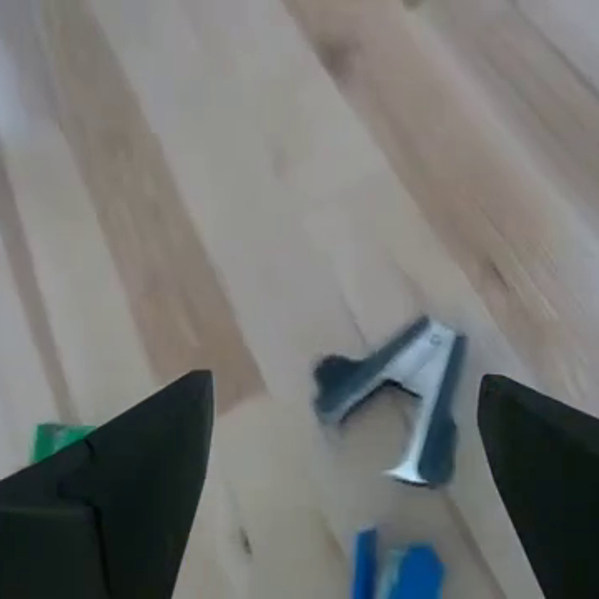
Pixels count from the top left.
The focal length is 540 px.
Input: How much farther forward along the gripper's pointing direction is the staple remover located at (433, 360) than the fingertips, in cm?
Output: 6.7cm or so.
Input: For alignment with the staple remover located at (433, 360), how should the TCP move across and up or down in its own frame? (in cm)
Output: Go 3.5cm right and 2.6cm down.
